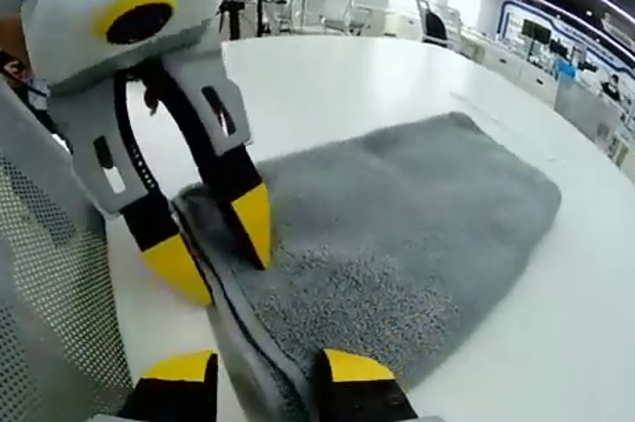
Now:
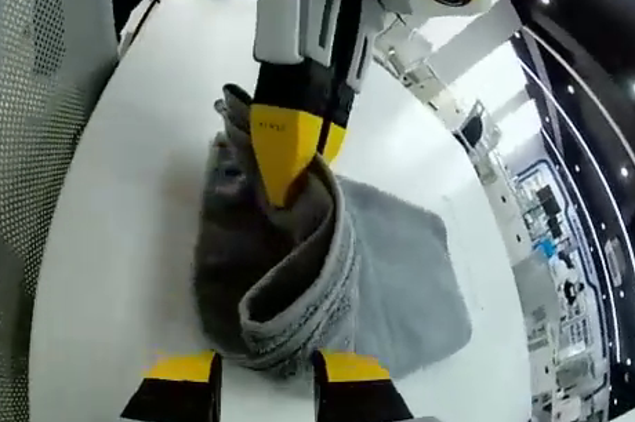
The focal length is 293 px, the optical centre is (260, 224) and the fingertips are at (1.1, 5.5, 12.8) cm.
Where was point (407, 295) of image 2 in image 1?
[474, 195]
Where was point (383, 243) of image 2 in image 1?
[420, 167]
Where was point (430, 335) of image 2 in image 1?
[521, 216]
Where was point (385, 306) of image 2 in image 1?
[461, 219]
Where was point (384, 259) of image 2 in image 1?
[432, 180]
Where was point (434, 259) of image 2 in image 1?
[476, 148]
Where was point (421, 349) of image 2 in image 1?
[521, 235]
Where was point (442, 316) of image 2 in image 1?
[520, 191]
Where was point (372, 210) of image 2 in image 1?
[391, 149]
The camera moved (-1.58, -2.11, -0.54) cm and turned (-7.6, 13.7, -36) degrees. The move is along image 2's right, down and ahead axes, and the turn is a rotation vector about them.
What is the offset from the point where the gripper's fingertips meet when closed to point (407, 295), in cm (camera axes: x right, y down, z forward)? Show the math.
Same point in image 1: (474, 195)
Lens distortion: too large to triangulate
Depth by eye: about 23.8 cm
Right of the camera: about 13.5 cm
Down from the camera: about 6.6 cm
From the fingertips = (right, down, depth) - fingertips = (13.5, 6.6, 23.8) - (1.1, 5.5, 12.8) = (12.4, 1.1, 11.0) cm
Is that point where the fingertips would close? no
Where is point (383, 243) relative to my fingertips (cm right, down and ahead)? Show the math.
Same point in image 1: (420, 167)
Lens distortion: too large to triangulate
Depth by eye: about 24.8 cm
Right of the camera: about 11.1 cm
Down from the camera: about 1.7 cm
From the fingertips = (right, down, depth) - fingertips = (11.1, 1.7, 24.8) - (1.1, 5.5, 12.8) = (10.0, -3.8, 12.0) cm
Is that point where the fingertips would close? no
